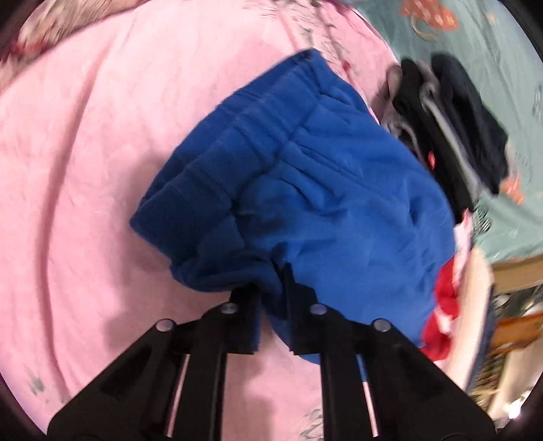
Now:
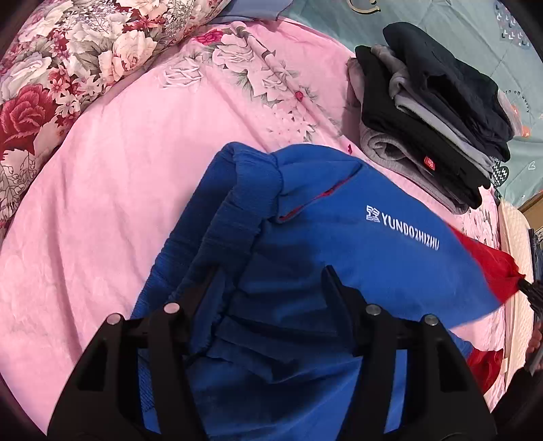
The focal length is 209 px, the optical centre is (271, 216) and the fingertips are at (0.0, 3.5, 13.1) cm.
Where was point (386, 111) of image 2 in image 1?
[413, 100]
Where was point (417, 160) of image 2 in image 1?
[422, 154]
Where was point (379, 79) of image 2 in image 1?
[414, 82]
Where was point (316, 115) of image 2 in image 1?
[354, 84]
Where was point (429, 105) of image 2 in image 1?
[447, 114]
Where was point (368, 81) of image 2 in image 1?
[404, 80]
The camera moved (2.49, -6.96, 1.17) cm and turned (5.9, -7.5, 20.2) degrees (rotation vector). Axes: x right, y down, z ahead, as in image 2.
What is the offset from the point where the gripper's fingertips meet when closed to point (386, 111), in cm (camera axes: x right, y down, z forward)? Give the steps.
In image 1: (413, 100)
Lens distortion: too large to triangulate
Depth by eye ≈ 15.8 cm
Right of the camera ≈ 10.9 cm
Down from the camera ≈ -9.9 cm
From the fingertips = (right, down, depth) - fingertips = (10.9, -9.9, 15.8) - (0.0, 3.5, 13.1) = (10.9, -13.4, 2.7) cm
Between the fingers? no
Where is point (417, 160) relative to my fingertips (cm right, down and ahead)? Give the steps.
In image 1: (422, 154)
Lens distortion: too large to triangulate
Depth by eye ≈ 18.9 cm
Right of the camera ≈ 16.7 cm
Down from the camera ≈ -6.3 cm
From the fingertips = (right, down, depth) - fingertips = (16.7, -6.3, 18.9) - (0.0, 3.5, 13.1) = (16.7, -9.8, 5.8) cm
Between the fingers? no
